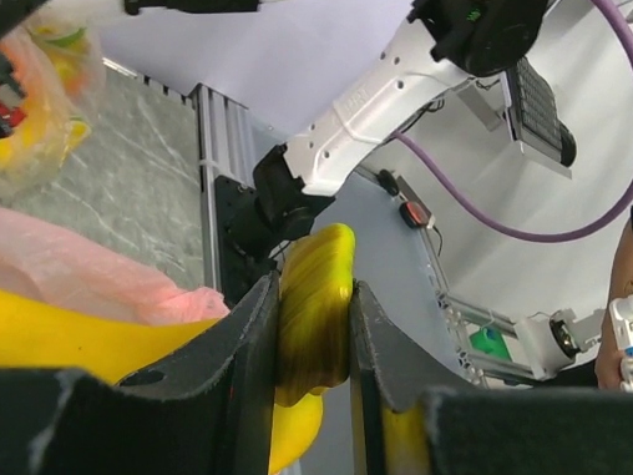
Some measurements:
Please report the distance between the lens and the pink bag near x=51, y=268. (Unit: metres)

The camera is 0.311 m from the pink bag near x=51, y=268.

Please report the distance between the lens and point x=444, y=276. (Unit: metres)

The camera is 1.008 m from point x=444, y=276.

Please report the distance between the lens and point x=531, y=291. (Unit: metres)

The camera is 1.443 m from point x=531, y=291.

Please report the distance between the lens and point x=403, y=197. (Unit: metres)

The camera is 1.059 m from point x=403, y=197.

